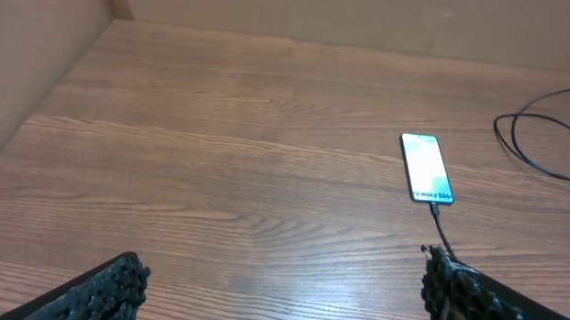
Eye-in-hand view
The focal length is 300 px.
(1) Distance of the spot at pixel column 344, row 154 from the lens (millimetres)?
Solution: It's roughly 585 millimetres from the lens.
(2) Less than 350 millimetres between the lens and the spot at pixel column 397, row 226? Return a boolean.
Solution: false
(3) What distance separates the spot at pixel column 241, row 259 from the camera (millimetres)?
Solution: 453 millimetres or so.
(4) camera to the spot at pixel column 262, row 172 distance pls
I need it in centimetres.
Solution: Somewhere near 54.8 centimetres.
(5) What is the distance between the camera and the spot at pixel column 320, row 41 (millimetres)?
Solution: I'd say 814 millimetres.
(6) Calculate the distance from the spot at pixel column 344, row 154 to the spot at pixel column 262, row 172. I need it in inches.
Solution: Roughly 6.5 inches.
